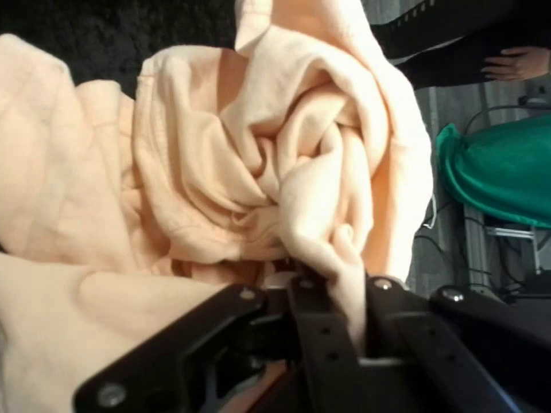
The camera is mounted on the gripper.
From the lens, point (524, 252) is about 2.004 m away.
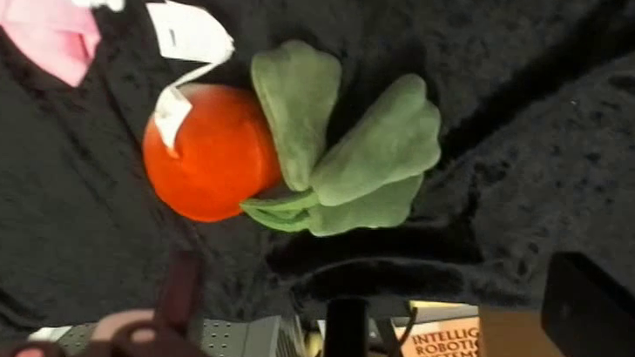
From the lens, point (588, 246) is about 0.419 m away.
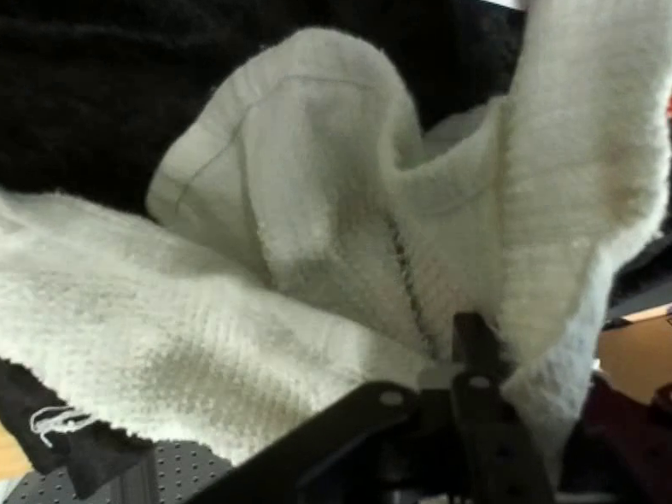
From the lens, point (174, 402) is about 0.153 m away.
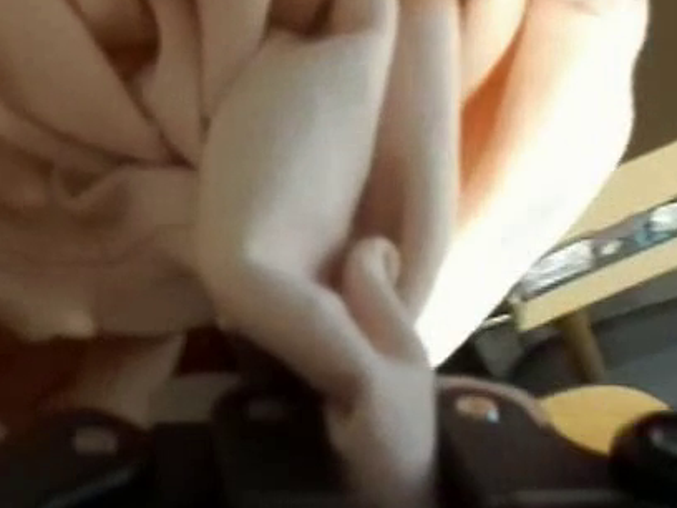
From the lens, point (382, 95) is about 0.148 m away.
